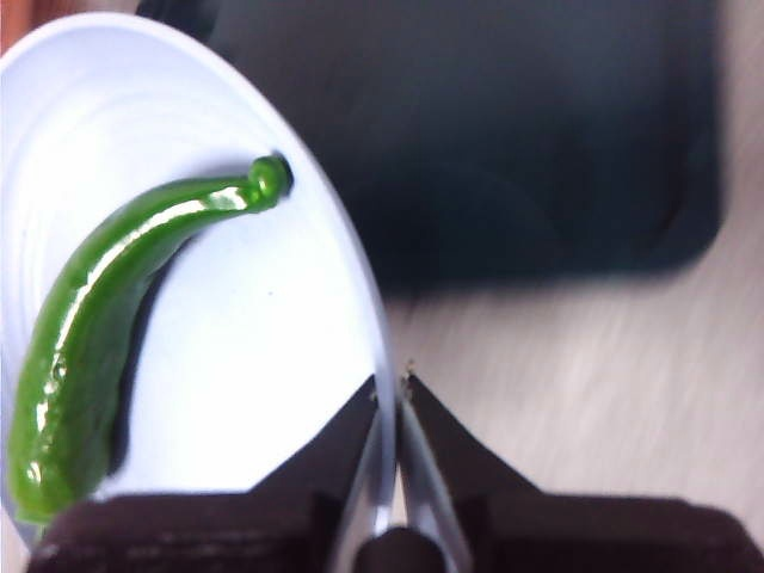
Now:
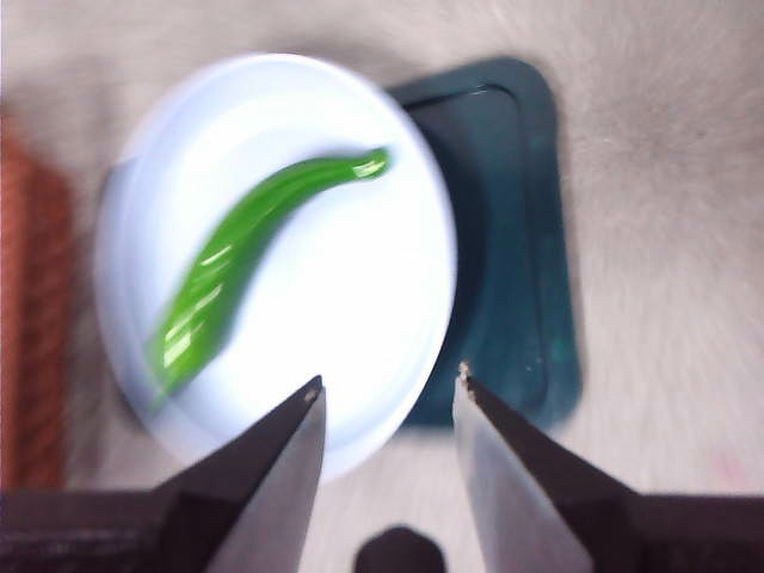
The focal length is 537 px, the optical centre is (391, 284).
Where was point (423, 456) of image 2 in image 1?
[498, 319]
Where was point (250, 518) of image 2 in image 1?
on the gripper
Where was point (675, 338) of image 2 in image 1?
out of view
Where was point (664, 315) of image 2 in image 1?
out of view
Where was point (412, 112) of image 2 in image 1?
out of view
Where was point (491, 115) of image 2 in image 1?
out of view
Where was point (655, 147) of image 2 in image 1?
out of view
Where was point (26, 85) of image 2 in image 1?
out of view
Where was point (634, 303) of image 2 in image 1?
out of view
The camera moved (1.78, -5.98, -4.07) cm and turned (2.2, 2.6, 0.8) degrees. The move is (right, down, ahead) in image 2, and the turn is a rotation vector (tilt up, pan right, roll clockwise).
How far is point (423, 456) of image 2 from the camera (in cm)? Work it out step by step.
Same point in image 1: (498, 319)
Lens distortion: small
Corrected for the turn = (498, 319) rotated by (-2.2, -2.6, -0.8) degrees = (474, 338)
Shift in y = 338 - 456 = -118 px
Pixels from centre = 338 - 284 = 54 px
Depth = (focal length * move down - pixels from centre * move ahead) / shift = (537 * (-5.98) - 54 * (-4.07)) / (-118) = (-3211.26 - (-219.78)) / (-118) = -2991.48 / (-118) = 25.4 cm
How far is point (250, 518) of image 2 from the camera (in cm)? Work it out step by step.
Same point in image 1: it moves with the camera, so can't triangulate
Depth by eye: about 7.8 cm
